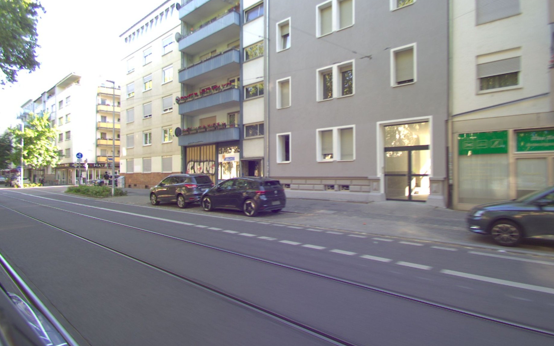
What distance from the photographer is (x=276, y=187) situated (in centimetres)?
1243

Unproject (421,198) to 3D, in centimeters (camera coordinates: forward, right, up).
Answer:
(1698, 809, -138)

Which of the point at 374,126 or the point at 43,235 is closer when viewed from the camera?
the point at 43,235

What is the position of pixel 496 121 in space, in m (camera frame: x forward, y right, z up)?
(11.77, 8.54, 1.96)

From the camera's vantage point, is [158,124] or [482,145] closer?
[482,145]

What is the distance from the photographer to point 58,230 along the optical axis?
862 centimetres

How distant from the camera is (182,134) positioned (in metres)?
25.3

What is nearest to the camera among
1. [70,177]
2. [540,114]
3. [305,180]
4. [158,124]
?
[540,114]

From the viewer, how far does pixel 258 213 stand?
1165 cm

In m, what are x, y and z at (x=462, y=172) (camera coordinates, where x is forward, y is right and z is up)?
(12.65, 7.73, 0.03)

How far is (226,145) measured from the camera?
2252cm

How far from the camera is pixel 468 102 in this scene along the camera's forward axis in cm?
1235

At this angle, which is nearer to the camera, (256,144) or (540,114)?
(540,114)

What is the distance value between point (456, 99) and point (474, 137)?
1.74 meters

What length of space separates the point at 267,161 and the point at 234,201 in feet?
23.4

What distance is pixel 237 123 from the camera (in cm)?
2190

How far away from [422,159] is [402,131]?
415 centimetres

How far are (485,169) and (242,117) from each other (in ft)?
48.1

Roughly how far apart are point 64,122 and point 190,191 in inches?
1875

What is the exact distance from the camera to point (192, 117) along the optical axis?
26.5 m

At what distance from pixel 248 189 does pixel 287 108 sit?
312 inches

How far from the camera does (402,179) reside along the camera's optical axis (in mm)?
17078

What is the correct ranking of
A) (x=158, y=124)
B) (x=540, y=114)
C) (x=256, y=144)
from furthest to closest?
(x=158, y=124) → (x=256, y=144) → (x=540, y=114)
